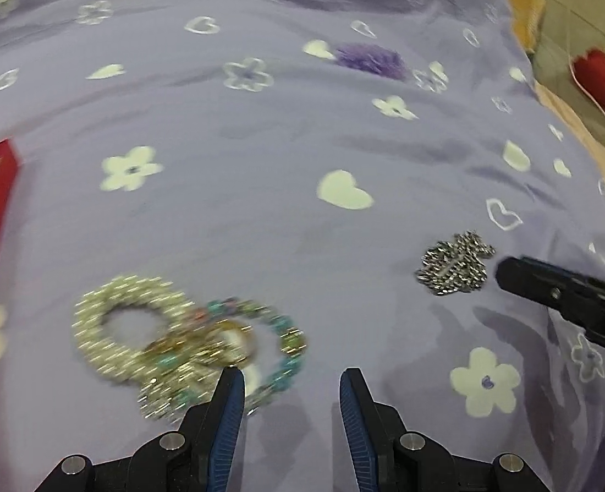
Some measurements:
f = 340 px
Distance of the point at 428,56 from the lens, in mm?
487 mm
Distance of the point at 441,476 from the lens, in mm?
58 mm
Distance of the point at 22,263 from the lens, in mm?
157 mm
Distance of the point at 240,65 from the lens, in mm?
286 mm
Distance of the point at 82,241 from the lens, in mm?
174 mm
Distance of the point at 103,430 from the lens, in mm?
115 mm
